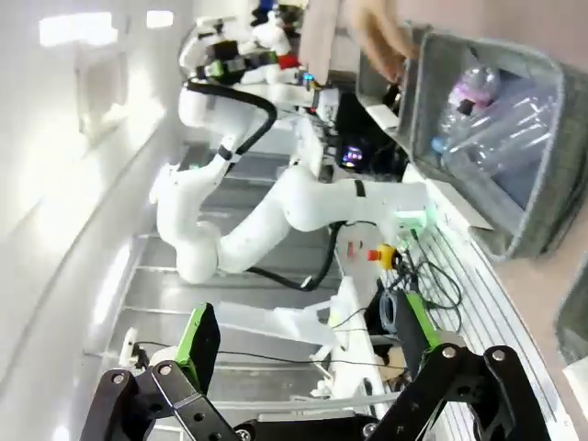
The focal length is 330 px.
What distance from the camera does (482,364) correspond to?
0.088 meters

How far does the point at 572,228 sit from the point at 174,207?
0.686 meters

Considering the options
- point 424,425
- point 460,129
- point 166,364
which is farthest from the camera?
point 460,129

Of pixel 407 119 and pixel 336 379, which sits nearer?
pixel 407 119

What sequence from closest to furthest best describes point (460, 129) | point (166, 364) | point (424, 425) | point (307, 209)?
point (424, 425) < point (166, 364) < point (460, 129) < point (307, 209)

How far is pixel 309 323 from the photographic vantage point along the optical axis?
0.833m

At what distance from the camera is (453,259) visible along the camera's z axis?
592 mm

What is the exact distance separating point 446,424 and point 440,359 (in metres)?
0.603

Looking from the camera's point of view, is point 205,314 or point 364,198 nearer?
point 205,314

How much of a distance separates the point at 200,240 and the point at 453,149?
21.31 inches

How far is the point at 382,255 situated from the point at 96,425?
0.763 m

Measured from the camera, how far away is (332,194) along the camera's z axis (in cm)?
68.3

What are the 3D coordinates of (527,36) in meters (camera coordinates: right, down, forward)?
(0.304, -0.247, 0.295)

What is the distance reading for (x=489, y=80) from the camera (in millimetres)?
363

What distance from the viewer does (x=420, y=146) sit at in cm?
47.8

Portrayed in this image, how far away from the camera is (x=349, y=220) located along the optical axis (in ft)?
2.358

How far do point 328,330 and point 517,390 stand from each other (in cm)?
81.0

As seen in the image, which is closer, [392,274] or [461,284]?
[461,284]

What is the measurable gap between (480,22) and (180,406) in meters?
0.596

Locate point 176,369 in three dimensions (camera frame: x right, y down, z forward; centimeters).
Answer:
(-3.5, 4.3, 9.5)

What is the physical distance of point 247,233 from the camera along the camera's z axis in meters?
0.737

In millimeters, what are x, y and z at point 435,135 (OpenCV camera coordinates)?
(228, -147, 472)

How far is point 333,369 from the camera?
903 mm
